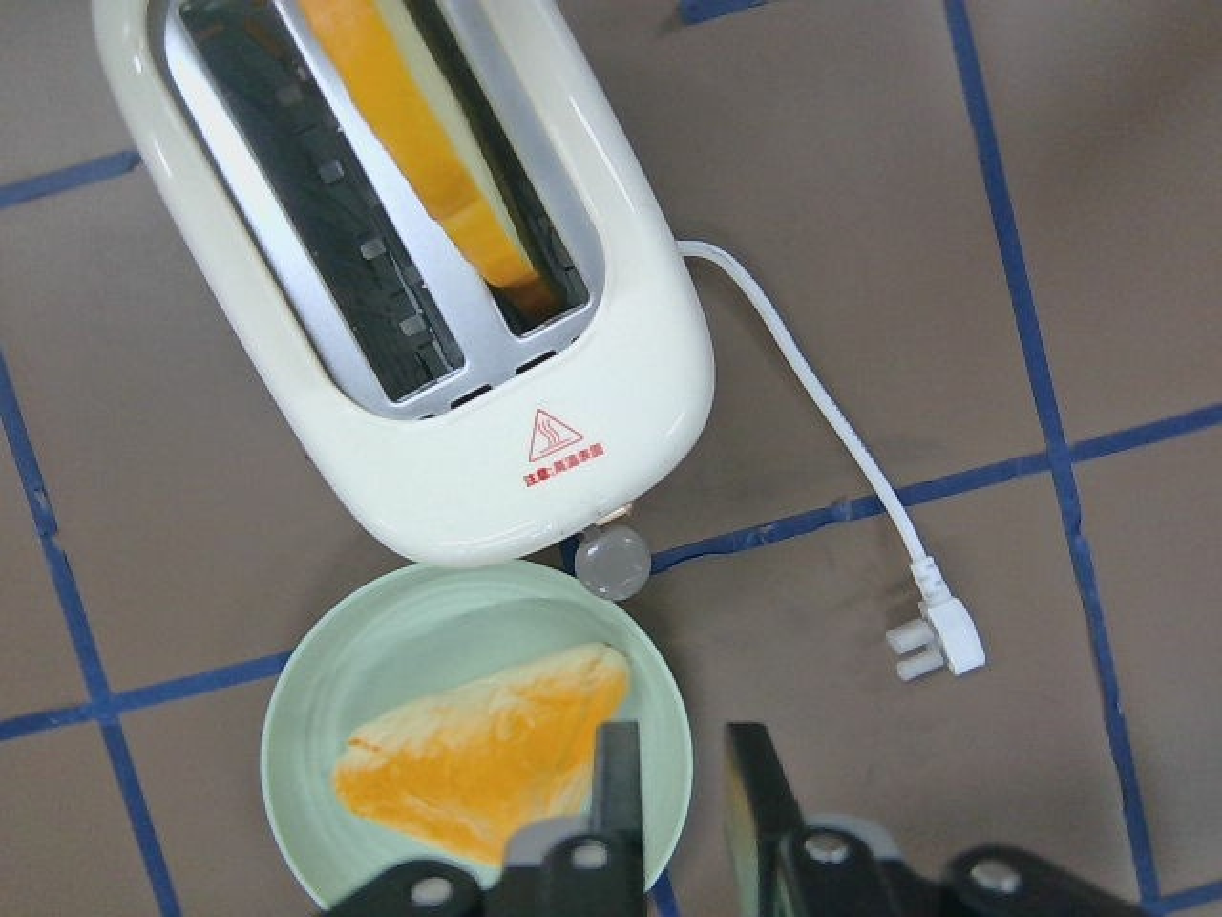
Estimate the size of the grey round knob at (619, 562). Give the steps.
True size ≈ 2.4 cm
Edges: (575, 562), (650, 562)
Apparent size = 650 − 575 = 75 px
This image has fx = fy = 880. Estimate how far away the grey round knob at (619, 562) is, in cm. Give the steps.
Depth = focal length × true size ÷ apparent size = 880 × 2.4 ÷ 75 = 28.2 cm
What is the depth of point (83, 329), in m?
0.411
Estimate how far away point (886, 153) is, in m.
0.412
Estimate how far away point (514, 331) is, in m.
0.268
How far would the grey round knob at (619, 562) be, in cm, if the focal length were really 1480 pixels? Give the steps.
Depth = focal length × true size ÷ apparent size = 1480 × 2.4 ÷ 75 = 47.4 cm
